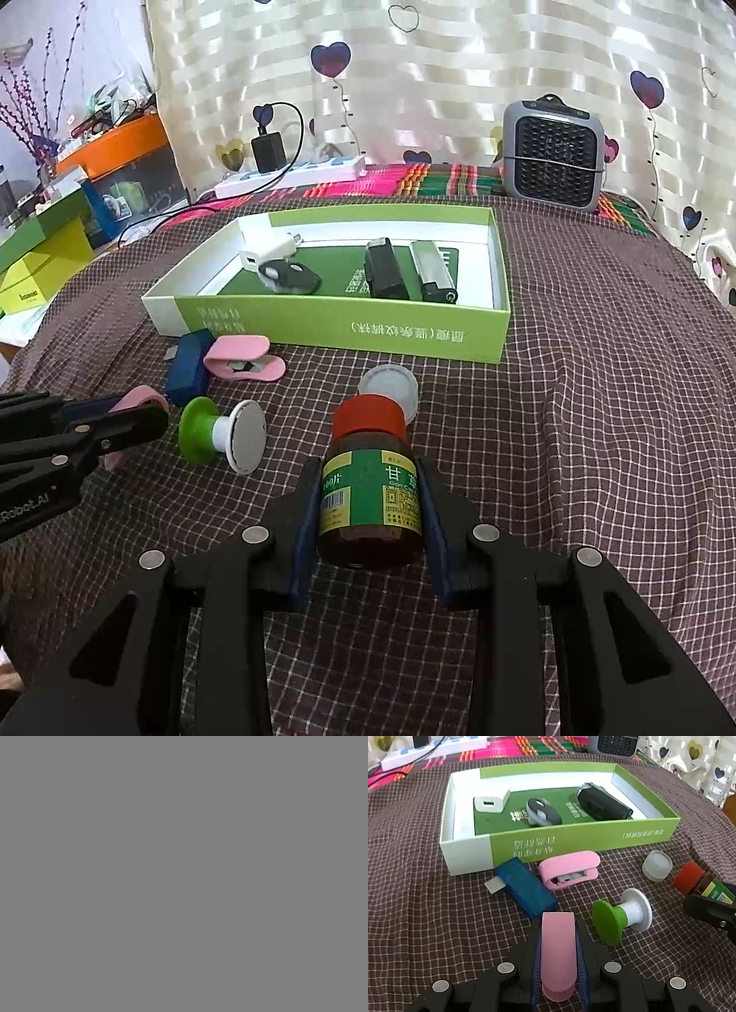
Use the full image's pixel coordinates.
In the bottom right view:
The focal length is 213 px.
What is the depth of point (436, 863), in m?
0.17
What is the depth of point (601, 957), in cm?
8.5
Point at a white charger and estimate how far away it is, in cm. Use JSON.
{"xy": [491, 802], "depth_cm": 21.8}
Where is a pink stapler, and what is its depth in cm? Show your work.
Pixel: (571, 869)
Opposite edges: (540, 878), (600, 860)
Size in pixels = √((600 - 540)² + (878 - 860)²) = 63 px
True size ≈ 4.8 cm
Depth = focal length · true size / size in pixels = 213 · 4.8 / 63 = 16.2 cm
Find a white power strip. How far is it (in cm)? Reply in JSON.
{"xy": [439, 752], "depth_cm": 35.8}
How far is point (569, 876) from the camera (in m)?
0.17
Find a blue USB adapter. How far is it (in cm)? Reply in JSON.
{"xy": [526, 888], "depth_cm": 15.1}
